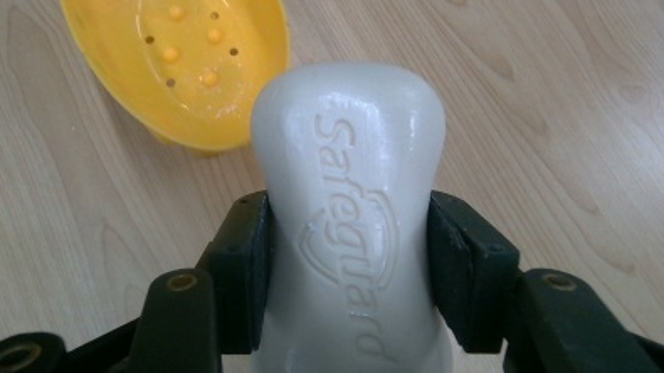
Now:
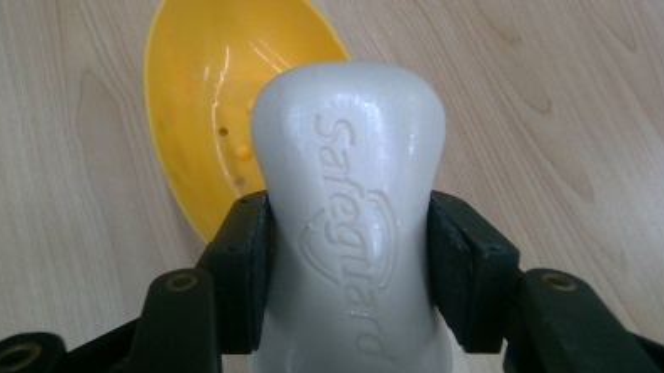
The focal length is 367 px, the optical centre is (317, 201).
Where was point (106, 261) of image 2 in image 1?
[53, 182]
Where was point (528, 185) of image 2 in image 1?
[449, 75]
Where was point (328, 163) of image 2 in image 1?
moved
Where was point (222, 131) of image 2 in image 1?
[149, 39]
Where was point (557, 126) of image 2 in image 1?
[471, 21]
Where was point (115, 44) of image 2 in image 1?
out of view
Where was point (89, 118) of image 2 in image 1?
[21, 52]
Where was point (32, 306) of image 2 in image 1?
out of view
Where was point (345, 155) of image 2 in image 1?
moved
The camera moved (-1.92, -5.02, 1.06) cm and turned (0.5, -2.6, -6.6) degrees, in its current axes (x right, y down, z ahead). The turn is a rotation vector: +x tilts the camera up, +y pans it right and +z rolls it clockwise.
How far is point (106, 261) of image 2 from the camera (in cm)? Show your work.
Match in image 1: (53, 182)
Lens distortion: small
Corrected for the turn = (53, 182) rotated by (-0.5, 2.6, 6.6) degrees = (81, 157)
Disparity in y = 157 − 261 = -104 px
Pixels from centre = 157 − 201 = -44 px
Depth = (focal length × move down − pixels from centre × move ahead) ÷ disparity = (367 × (-5.02) − (-44) × 1.06) ÷ (-104) = (-1842.34 − (-46.64)) ÷ (-104) = -1795.7 ÷ (-104) = 17.3 cm
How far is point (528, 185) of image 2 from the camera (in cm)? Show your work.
Match in image 1: (449, 75)
Lens distortion: small
Corrected for the turn = (449, 75) rotated by (-0.5, 2.6, 6.6) degrees = (481, 93)
Disparity in y = 93 − 185 = -92 px
Pixels from centre = 93 − 201 = -108 px
Depth = (focal length × move down − pixels from centre × move ahead) ÷ disparity = (367 × (-5.02) − (-108) × 1.06) ÷ (-92) = (-1842.34 − (-114.48)) ÷ (-92) = -1727.86 ÷ (-92) = 18.8 cm
